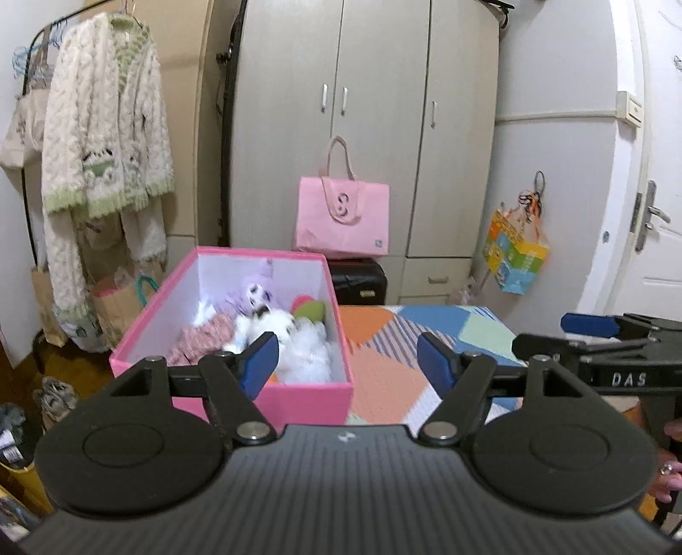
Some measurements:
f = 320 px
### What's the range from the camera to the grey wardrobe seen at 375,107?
about 108.3 centimeters

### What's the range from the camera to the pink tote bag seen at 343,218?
about 109.0 centimeters

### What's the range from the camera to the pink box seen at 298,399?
about 22.7 centimeters

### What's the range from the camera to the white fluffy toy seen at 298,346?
about 33.3 centimeters

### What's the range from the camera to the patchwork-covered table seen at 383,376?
about 40.7 centimeters

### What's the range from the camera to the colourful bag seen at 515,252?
about 94.5 centimeters

